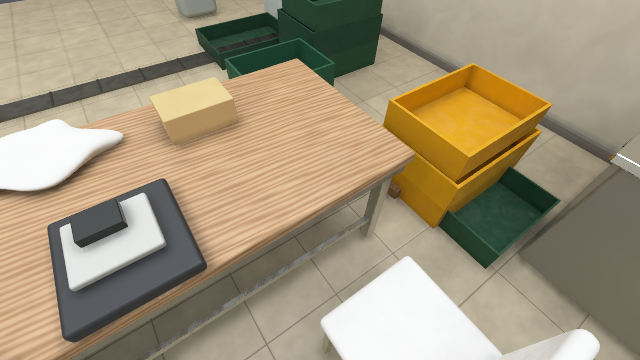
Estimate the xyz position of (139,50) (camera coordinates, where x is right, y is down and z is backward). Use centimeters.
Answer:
(-208.8, -149.8, -340.9)

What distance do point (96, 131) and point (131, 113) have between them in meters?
0.225

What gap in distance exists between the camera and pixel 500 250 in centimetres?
188.8

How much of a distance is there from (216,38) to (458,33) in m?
2.775

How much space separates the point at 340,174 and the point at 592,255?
4.538ft

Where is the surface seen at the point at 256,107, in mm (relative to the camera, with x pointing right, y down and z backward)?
(-335, -382, -1554)

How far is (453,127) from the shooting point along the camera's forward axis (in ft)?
6.451

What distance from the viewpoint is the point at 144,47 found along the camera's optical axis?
11.342 ft

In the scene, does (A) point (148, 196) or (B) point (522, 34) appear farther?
(B) point (522, 34)

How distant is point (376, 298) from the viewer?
47.03 inches

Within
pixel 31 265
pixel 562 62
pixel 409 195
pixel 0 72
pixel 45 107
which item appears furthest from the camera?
pixel 0 72

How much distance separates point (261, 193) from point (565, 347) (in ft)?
3.342

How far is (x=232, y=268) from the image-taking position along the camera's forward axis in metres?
1.106

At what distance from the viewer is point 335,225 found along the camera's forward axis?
1987 millimetres

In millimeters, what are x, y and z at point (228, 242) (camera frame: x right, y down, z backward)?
(-326, 223, -1049)

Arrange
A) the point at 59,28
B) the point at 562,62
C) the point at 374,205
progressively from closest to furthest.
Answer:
the point at 374,205, the point at 562,62, the point at 59,28

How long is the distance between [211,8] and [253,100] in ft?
10.782

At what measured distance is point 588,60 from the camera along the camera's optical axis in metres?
2.340

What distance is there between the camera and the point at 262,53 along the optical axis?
8.577 ft

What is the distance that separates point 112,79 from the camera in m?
2.971

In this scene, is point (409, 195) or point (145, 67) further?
point (145, 67)

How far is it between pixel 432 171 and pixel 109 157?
1665 mm

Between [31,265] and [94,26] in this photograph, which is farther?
[94,26]
